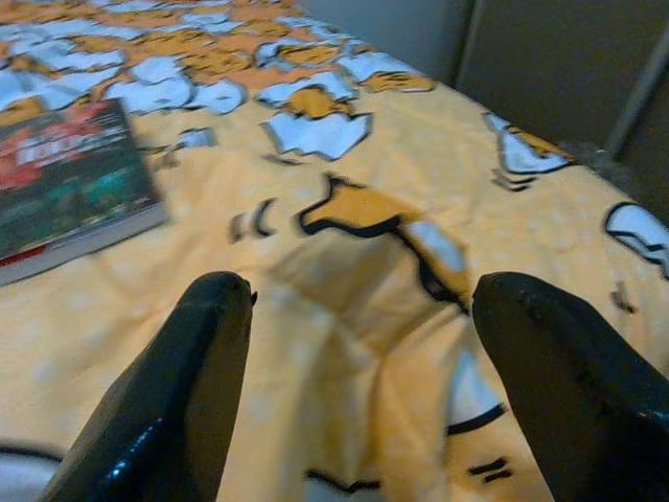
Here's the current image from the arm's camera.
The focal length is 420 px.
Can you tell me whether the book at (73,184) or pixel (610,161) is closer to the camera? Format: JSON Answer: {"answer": "book at (73,184)"}
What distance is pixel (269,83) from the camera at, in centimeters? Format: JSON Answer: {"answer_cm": 58.2}
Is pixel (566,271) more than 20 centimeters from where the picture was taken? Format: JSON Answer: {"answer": true}
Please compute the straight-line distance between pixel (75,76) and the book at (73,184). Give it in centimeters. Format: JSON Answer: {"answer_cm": 37.5}
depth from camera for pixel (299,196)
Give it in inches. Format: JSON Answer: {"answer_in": 8.7}
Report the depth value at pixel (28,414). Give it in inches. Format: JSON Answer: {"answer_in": 7.9}
